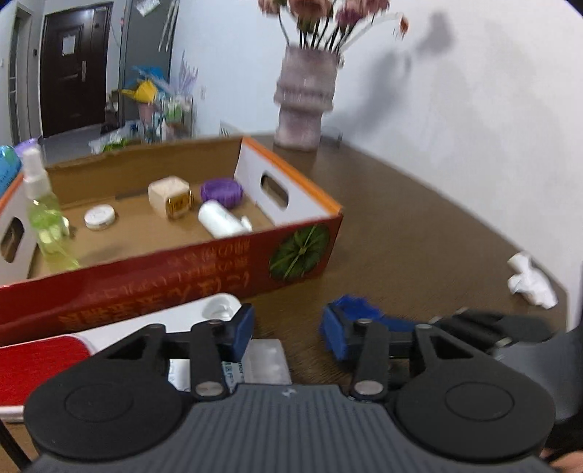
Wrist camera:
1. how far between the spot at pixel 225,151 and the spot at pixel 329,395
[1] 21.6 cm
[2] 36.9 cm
[2] 36.9 cm
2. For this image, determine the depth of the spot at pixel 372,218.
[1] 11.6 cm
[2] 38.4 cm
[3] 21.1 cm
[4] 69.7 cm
[2] 38.4 cm
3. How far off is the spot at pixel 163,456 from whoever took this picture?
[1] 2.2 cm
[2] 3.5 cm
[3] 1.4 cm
[2] 3.5 cm
